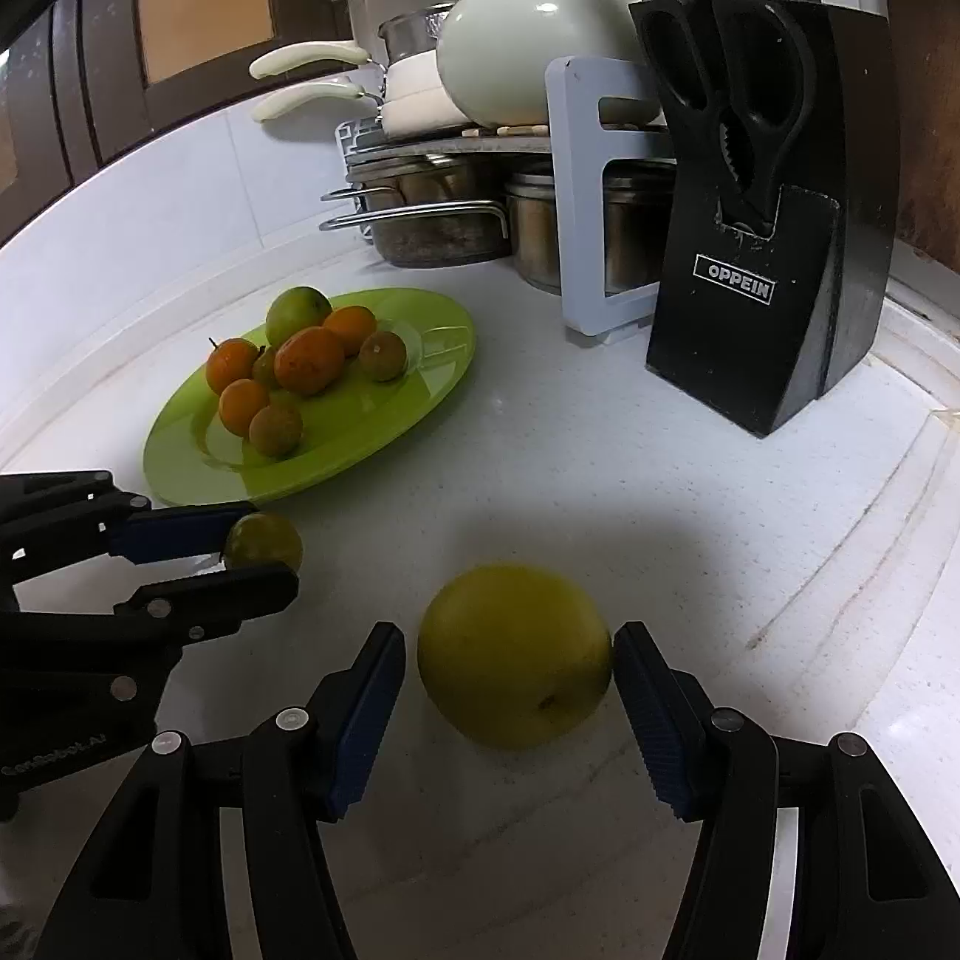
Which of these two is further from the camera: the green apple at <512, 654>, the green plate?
Of the green apple at <512, 654> and the green plate, the more remote from the camera is the green plate.
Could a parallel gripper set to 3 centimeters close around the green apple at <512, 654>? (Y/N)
N.
